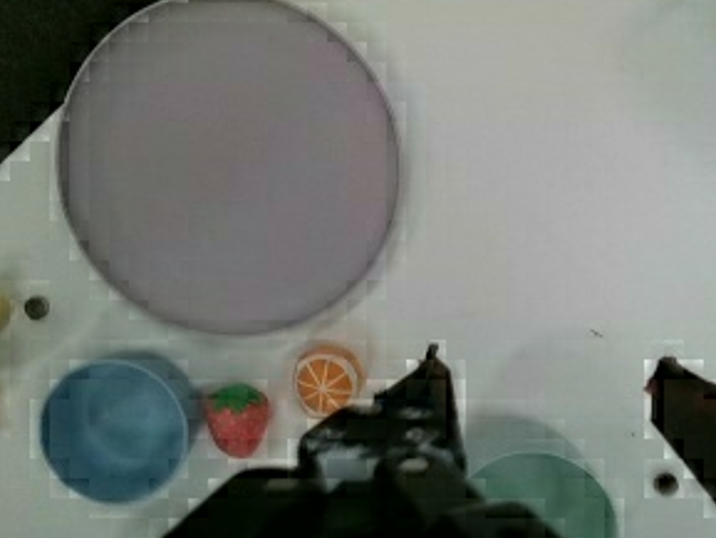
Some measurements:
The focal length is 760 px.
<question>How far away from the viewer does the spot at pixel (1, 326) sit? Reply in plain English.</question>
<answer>The camera is 590 mm from the spot at pixel (1, 326).</answer>
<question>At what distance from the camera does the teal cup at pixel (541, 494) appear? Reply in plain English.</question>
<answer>Maybe 572 mm.</answer>
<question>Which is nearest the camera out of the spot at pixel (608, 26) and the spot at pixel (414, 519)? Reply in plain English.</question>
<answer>It looks like the spot at pixel (414, 519) is nearer.</answer>
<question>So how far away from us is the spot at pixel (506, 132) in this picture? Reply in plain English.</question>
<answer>Close to 577 mm.</answer>
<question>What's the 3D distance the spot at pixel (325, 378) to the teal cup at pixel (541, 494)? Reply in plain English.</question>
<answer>My estimate is 184 mm.</answer>
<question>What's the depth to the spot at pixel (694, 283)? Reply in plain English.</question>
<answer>It's about 571 mm away.</answer>
